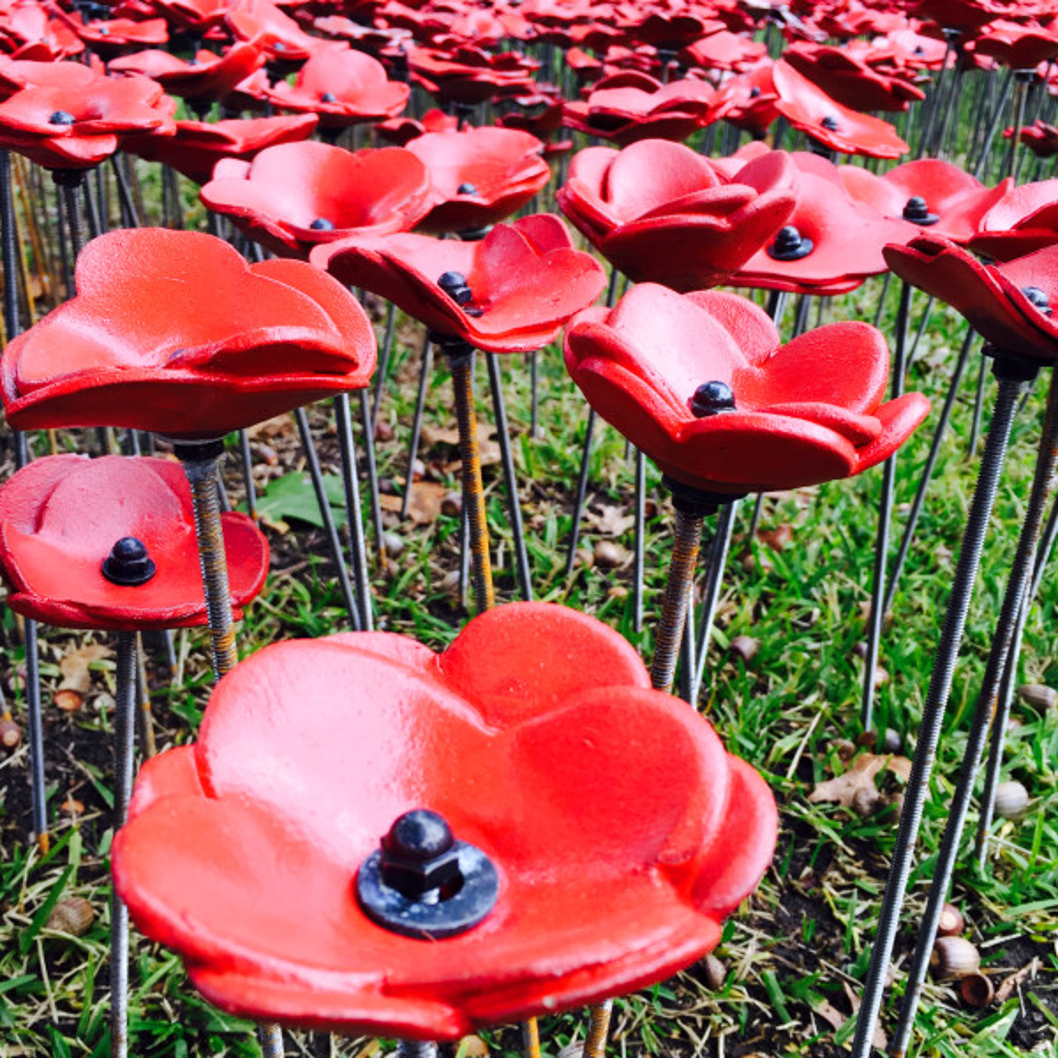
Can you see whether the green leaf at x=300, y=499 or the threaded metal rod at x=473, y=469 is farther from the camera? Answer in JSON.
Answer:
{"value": "green leaf"}
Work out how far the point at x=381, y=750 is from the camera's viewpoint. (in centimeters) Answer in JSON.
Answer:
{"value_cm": 48.1}
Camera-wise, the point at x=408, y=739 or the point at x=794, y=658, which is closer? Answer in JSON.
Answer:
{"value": "point at x=408, y=739"}
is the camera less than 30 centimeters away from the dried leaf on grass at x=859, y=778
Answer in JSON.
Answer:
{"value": false}
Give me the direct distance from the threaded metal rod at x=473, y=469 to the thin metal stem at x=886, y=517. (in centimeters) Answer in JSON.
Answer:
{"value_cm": 24.2}
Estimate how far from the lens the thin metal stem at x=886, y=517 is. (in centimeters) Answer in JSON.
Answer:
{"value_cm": 81.8}
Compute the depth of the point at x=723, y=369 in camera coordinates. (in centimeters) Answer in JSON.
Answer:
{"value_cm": 57.7}
